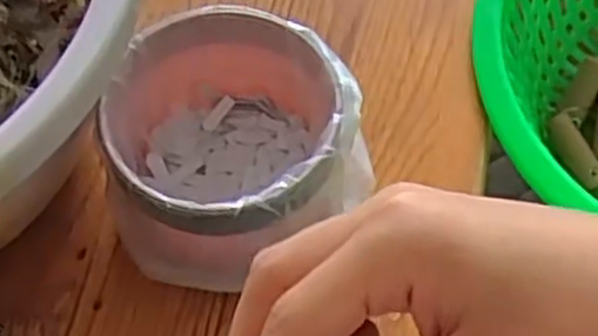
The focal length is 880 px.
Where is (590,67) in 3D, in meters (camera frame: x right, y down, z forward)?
(0.186, -0.064, 0.574)

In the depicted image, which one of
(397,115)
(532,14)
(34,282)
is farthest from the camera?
(532,14)

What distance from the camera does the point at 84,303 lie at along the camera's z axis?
443 millimetres

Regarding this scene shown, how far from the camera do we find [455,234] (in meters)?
0.214

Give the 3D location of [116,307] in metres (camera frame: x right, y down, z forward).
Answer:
(-0.093, 0.071, 0.443)

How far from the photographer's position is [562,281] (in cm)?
21.3

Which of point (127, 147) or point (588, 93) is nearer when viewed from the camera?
point (127, 147)

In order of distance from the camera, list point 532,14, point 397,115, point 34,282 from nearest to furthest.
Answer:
point 34,282 → point 397,115 → point 532,14

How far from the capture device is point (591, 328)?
0.211 meters

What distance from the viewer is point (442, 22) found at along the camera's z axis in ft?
1.749

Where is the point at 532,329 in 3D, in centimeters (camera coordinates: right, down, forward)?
(5.4, 3.8, 21.0)

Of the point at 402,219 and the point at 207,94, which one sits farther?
the point at 207,94

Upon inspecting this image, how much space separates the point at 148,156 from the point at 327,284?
274 mm

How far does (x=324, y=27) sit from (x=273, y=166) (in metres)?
0.111

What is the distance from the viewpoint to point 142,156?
465mm

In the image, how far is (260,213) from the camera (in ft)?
1.260

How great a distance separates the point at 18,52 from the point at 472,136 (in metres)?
0.261

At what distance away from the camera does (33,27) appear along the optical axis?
511 mm

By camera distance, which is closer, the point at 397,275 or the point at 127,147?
the point at 397,275

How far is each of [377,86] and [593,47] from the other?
19.2 centimetres

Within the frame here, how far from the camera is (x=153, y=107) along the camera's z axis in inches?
19.06

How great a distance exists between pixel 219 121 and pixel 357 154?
0.270 ft
